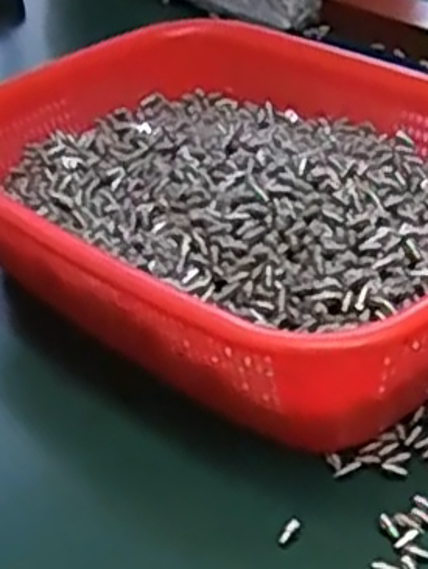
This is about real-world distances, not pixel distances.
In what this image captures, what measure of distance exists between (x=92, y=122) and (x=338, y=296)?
21.7 cm

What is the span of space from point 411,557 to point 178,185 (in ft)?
0.69

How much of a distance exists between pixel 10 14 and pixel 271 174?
1.645 feet

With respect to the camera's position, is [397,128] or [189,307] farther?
[397,128]

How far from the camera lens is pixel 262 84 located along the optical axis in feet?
1.80

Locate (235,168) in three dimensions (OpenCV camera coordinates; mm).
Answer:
(10, -53, 446)

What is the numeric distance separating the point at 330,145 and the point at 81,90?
14.9 cm

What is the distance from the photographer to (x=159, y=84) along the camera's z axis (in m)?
0.56

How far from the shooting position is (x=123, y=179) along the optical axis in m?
0.48

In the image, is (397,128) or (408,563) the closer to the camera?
(408,563)

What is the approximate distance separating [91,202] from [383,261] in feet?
0.50

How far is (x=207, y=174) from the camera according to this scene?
1.475ft

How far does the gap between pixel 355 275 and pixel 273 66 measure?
0.636ft

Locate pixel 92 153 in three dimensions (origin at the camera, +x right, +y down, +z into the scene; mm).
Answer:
(-62, -67, 508)

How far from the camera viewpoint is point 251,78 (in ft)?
1.81

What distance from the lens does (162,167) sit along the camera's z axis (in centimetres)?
47.6

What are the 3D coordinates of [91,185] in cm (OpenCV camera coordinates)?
(-6.1, -4.8, 48.6)

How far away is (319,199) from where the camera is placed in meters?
0.42

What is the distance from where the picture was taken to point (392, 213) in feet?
1.39

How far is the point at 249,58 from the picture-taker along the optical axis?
0.55m
